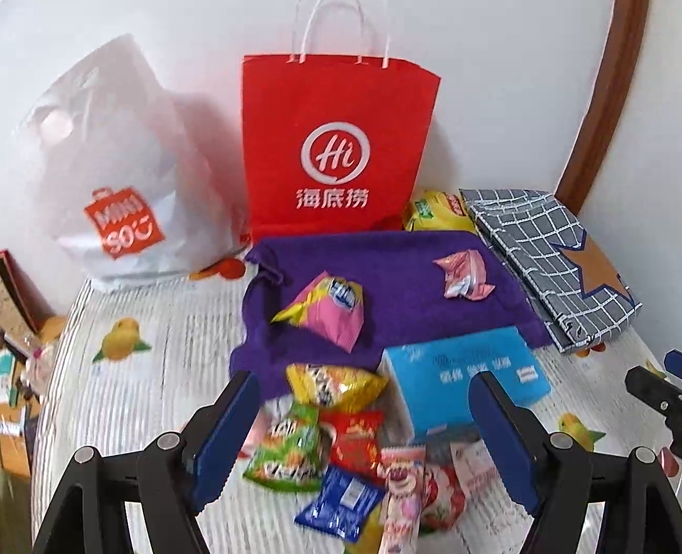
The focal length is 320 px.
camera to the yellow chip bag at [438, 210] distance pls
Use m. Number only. 0.511
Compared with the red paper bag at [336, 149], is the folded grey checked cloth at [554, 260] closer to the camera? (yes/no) no
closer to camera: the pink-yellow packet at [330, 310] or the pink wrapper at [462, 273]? pink-yellow packet
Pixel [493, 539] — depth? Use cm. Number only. 18.7
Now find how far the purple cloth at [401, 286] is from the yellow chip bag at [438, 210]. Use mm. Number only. 169
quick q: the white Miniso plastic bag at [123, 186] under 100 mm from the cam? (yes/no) no
